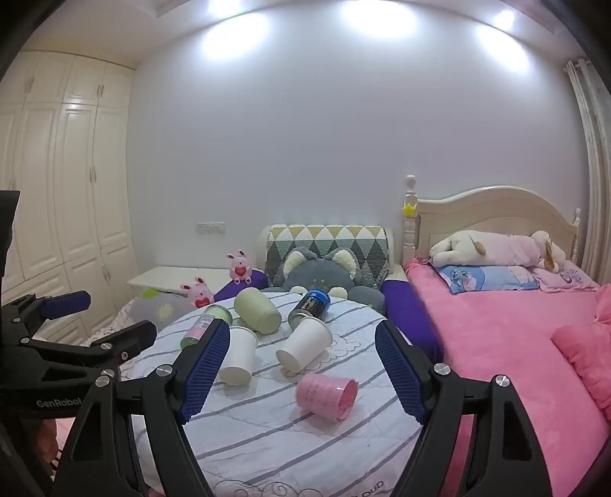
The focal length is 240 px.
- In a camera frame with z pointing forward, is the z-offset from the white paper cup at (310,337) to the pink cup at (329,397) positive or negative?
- Negative
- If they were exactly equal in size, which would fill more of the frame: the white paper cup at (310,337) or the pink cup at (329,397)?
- The pink cup
